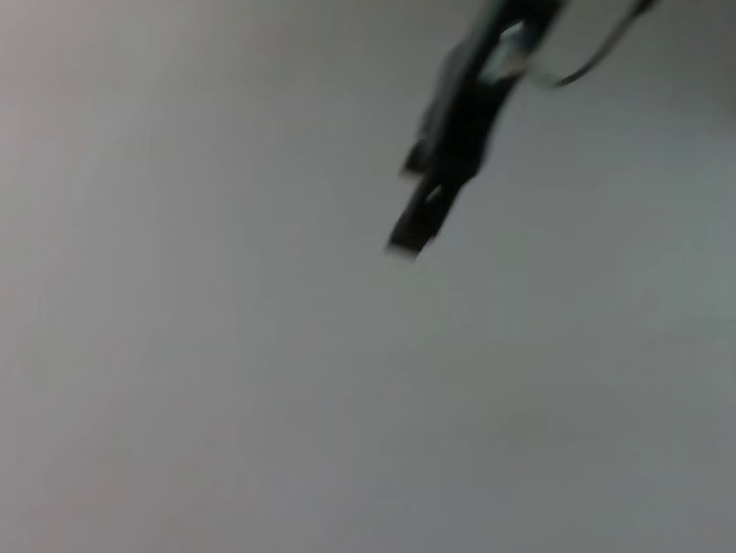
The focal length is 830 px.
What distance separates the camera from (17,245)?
25.96 inches

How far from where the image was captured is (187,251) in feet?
2.132

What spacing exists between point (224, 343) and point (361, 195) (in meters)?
0.172

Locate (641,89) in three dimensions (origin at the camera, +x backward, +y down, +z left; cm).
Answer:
(-75.5, -16.6, -24.2)

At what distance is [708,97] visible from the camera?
74.5 centimetres

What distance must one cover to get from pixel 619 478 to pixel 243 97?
0.458m

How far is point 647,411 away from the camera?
1.866 ft

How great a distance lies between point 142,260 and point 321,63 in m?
0.265

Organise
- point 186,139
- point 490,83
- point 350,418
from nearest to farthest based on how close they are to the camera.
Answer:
point 490,83 → point 350,418 → point 186,139

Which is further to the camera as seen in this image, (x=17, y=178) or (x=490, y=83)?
(x=17, y=178)

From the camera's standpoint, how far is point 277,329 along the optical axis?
605 millimetres

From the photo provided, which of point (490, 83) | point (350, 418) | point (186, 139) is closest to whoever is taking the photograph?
point (490, 83)

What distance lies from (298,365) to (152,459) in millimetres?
117

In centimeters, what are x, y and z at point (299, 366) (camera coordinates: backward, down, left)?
(-58.5, 6.4, 4.8)

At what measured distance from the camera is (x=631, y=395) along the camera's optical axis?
1.895 feet

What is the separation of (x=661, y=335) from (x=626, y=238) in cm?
9.1

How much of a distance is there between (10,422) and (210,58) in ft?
1.290

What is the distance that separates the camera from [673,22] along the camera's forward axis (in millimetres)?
803

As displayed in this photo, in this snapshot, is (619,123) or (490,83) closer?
(490,83)

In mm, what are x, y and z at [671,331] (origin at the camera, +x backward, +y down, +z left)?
(-607, 39, -217)

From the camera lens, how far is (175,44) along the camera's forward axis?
2.642 ft

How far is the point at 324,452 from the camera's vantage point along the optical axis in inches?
21.46
